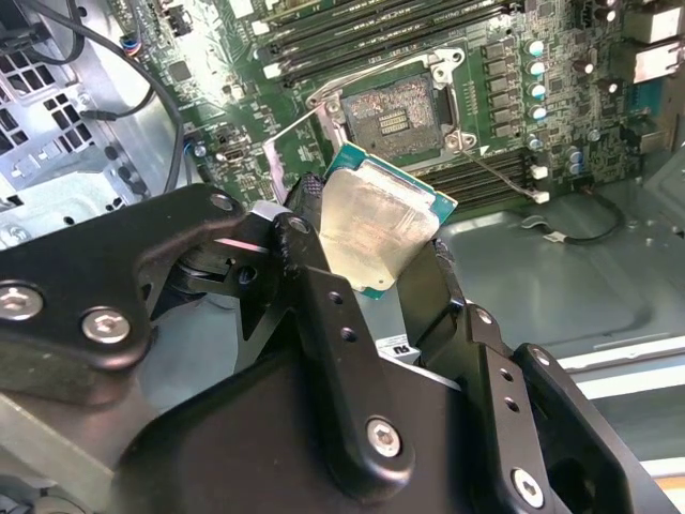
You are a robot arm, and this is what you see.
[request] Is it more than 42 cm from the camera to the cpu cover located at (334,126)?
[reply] nope
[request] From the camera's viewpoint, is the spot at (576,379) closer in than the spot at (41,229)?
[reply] yep
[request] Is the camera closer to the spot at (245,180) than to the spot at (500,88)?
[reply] nope
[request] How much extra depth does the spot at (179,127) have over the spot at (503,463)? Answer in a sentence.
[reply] Depth-wise, the spot at (179,127) exceeds the spot at (503,463) by 20.3 cm.
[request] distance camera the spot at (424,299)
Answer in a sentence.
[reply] The spot at (424,299) is at a depth of 13.7 cm.
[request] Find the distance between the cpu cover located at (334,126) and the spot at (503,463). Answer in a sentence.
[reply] Measured in 3D, the distance from the cpu cover located at (334,126) to the spot at (503,463) is 24.4 cm.
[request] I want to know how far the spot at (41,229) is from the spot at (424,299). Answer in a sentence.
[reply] A straight line from the spot at (41,229) to the spot at (424,299) would be 22.7 cm long.
